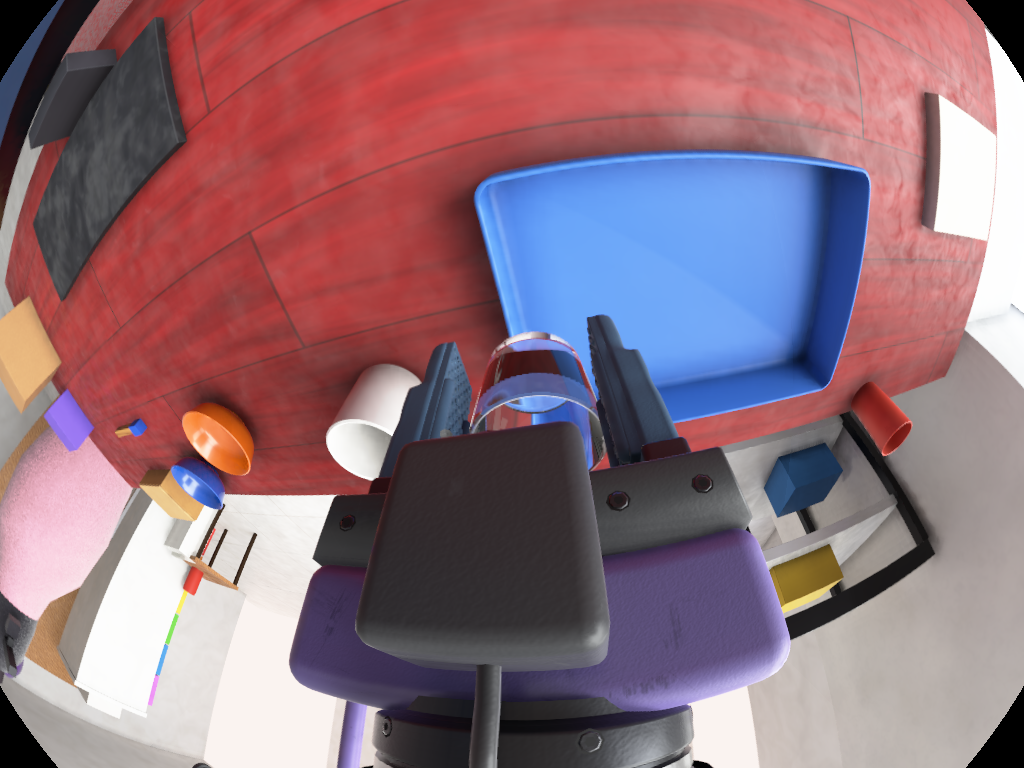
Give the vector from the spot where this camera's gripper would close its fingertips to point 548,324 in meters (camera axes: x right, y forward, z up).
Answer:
(0.027, 0.166, 0.042)

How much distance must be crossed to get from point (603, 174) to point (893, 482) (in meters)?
1.062

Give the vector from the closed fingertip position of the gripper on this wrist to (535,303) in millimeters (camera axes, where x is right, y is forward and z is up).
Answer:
(15, 153, 58)

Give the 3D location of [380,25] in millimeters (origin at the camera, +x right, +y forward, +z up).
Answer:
(-101, 162, 275)

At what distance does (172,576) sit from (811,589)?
362.8cm

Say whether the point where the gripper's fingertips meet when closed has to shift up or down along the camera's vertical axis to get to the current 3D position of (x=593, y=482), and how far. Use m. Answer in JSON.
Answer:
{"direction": "down", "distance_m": 0.033}

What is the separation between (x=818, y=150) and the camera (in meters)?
0.196

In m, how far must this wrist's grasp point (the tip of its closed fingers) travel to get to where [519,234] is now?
0.158

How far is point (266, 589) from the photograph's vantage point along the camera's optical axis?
3525 mm

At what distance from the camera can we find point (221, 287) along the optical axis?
29.6cm

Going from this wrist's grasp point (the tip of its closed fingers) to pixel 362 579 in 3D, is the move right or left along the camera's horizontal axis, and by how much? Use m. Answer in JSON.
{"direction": "left", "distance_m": 0.036}

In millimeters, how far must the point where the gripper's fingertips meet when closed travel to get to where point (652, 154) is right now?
159

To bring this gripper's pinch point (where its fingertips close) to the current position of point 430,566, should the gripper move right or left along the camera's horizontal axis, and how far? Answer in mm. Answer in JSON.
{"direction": "left", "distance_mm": 16}

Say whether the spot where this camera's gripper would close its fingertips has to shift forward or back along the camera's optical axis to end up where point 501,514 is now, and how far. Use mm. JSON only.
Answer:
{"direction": "back", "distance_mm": 113}

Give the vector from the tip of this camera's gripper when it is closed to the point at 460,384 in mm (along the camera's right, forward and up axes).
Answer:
(-28, -7, -13)

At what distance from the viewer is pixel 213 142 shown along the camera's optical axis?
200 millimetres

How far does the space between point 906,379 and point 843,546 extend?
55.5 cm

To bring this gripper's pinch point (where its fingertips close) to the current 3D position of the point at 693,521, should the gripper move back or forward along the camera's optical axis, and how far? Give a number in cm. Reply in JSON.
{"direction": "back", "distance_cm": 10.0}

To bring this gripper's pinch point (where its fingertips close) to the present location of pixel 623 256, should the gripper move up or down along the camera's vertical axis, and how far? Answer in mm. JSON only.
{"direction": "up", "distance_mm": 95}

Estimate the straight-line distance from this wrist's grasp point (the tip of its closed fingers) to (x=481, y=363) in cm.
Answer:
20.2
